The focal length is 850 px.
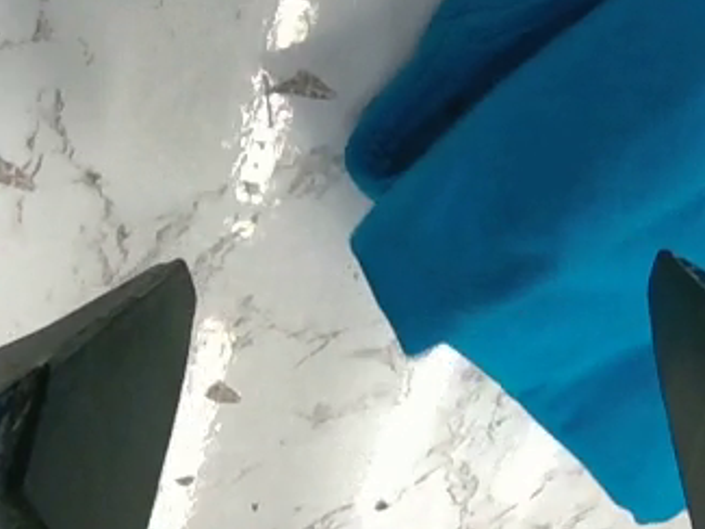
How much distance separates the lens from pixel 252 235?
0.204 m

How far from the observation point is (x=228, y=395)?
0.235 m

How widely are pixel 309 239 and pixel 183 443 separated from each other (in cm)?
7.2

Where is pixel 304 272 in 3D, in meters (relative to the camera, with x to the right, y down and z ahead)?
(-0.012, 0.001, 0.216)

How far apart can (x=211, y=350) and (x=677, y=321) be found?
12.7 centimetres

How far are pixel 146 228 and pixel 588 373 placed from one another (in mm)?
123

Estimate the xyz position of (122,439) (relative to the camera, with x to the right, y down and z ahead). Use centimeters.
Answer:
(-3.1, 2.3, 12.2)

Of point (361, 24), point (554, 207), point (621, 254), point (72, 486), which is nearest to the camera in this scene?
point (72, 486)

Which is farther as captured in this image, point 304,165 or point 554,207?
point 304,165

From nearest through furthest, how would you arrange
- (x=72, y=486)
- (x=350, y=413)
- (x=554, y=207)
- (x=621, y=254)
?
(x=72, y=486) → (x=554, y=207) → (x=621, y=254) → (x=350, y=413)

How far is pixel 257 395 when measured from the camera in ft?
0.780

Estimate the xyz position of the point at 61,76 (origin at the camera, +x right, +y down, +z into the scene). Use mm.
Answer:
(-56, -37, 167)

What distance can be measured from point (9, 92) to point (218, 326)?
0.257ft

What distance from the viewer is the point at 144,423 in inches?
5.11

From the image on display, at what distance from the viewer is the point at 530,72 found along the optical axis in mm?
165

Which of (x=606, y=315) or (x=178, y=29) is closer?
(x=178, y=29)

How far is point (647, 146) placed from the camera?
157 mm

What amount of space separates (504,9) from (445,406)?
0.441 ft

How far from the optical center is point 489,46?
178mm

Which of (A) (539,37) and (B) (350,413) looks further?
(B) (350,413)

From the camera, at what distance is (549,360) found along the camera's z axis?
0.729 ft

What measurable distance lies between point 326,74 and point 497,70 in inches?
1.47

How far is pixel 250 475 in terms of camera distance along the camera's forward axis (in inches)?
10.14
